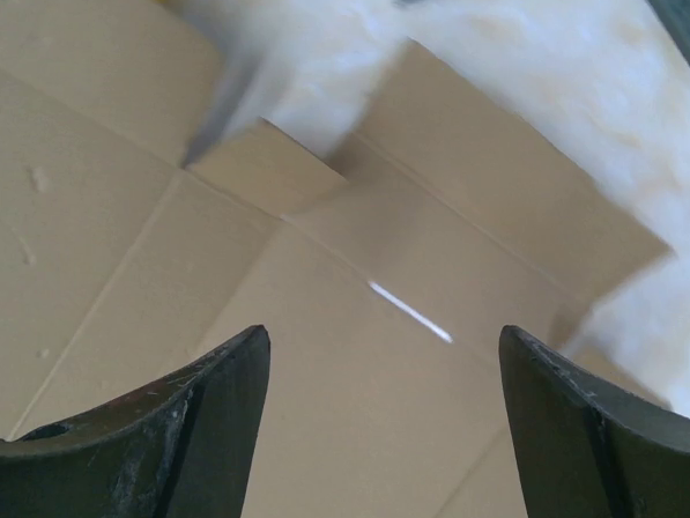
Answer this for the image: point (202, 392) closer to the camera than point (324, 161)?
Yes.
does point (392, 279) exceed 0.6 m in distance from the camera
No.
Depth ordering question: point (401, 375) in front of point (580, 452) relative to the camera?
No.
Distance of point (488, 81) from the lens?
Approx. 0.271 m.
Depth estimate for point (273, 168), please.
Approx. 0.282 m.
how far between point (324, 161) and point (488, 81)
Approx. 0.101 m.
